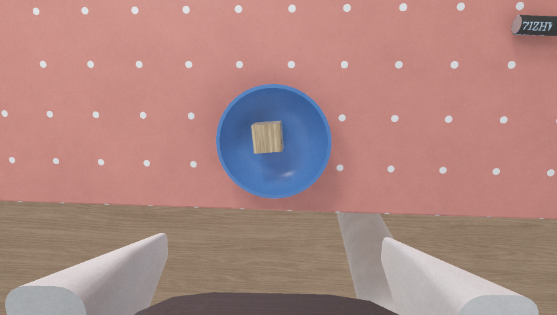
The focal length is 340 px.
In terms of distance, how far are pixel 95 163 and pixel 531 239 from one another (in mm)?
1210

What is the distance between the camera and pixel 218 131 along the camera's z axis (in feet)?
0.932

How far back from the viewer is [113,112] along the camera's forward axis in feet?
1.027

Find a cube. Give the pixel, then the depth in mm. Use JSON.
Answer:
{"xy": [267, 136], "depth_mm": 279}

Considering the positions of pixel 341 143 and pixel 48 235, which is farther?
pixel 48 235

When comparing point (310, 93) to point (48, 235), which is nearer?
point (310, 93)

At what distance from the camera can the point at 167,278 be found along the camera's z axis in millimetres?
1170

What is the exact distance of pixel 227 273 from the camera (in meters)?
1.149

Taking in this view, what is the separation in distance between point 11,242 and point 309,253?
1.027 metres

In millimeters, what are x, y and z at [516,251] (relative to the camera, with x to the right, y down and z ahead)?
(732, 288, 1054)

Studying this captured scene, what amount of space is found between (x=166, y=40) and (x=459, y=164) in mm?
276

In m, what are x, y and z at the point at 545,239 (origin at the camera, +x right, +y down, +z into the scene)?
(0.809, 0.248, 1.040)

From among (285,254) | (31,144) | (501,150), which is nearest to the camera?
(501,150)

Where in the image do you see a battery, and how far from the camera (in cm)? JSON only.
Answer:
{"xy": [534, 25], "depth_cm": 25.9}

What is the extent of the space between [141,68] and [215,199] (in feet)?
0.443

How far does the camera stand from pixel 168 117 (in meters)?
0.310

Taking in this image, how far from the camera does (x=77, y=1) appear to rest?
0.295 meters

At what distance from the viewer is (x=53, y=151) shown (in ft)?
1.069

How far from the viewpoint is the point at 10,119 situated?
1.058 ft

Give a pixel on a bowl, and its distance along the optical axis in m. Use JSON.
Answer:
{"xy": [297, 141], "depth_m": 0.301}
